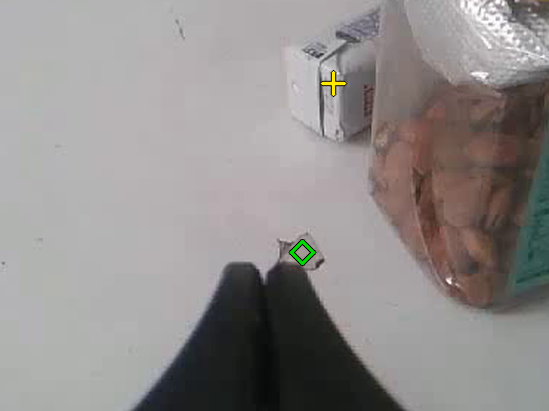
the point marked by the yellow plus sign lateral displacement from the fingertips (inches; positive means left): -1.4
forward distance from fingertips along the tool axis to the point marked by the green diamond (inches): 7.1
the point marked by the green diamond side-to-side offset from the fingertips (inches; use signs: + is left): -0.8
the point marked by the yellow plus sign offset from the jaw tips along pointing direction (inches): 9.3
